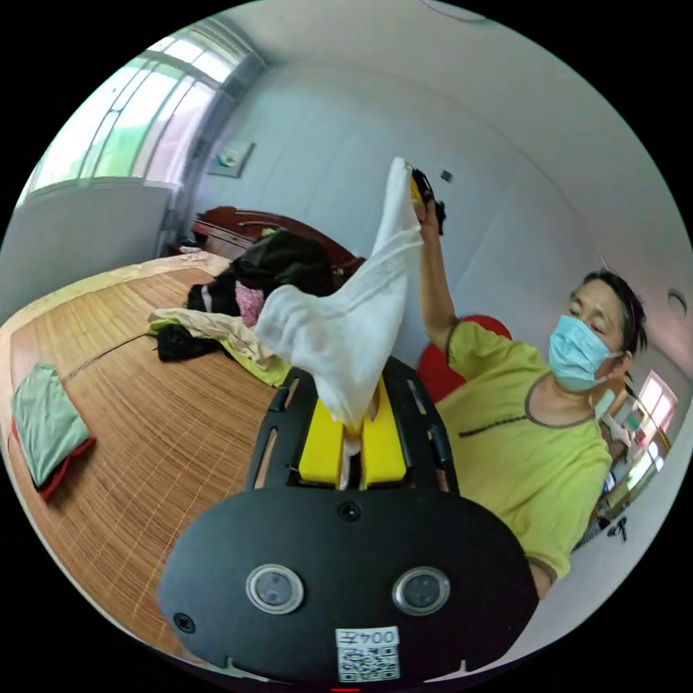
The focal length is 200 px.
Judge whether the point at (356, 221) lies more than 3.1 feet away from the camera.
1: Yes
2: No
1: Yes
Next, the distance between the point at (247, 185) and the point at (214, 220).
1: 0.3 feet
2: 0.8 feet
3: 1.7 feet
3: 1.7 feet
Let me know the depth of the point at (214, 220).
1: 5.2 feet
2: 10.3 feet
1: 5.2 feet
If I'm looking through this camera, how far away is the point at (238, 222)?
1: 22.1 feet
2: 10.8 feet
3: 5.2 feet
3: 5.2 feet
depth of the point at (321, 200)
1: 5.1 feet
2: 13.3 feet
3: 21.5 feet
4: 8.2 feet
1: 5.1 feet
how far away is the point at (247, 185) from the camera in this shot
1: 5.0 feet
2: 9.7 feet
1: 5.0 feet
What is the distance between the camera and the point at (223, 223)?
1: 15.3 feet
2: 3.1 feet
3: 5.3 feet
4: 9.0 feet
3: 5.3 feet
